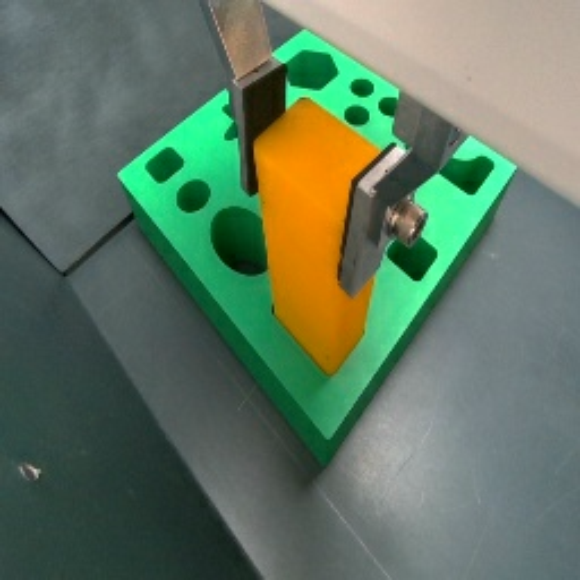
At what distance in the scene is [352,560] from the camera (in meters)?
0.209

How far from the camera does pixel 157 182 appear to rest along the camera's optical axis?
0.280m

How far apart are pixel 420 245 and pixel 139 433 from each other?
0.213m

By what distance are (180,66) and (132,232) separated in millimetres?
131

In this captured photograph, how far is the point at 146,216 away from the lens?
27.6 centimetres

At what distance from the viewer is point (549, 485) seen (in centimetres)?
22.1

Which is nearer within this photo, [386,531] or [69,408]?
[69,408]

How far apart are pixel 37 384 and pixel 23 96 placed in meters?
0.210

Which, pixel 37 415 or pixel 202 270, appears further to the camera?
pixel 202 270

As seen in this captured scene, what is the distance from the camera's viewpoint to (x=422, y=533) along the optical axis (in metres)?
0.213

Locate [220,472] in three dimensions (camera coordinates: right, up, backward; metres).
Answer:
(-0.041, -0.089, -0.234)

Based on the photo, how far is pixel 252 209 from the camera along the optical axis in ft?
0.866

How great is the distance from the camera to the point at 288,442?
0.240m

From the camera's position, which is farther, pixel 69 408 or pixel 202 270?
pixel 202 270

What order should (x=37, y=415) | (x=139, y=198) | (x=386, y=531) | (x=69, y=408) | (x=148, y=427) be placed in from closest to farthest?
1. (x=37, y=415)
2. (x=69, y=408)
3. (x=386, y=531)
4. (x=148, y=427)
5. (x=139, y=198)

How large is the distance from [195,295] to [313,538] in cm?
15.4

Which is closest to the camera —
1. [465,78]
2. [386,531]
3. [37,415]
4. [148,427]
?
[465,78]

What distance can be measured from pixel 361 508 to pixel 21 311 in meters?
0.225

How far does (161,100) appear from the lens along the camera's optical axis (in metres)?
0.340

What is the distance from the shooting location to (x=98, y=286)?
30.3cm

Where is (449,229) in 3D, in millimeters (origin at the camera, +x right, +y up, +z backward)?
(117, 33, -247)

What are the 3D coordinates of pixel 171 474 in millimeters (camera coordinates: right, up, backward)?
(-68, -83, -216)

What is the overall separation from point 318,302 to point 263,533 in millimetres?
124
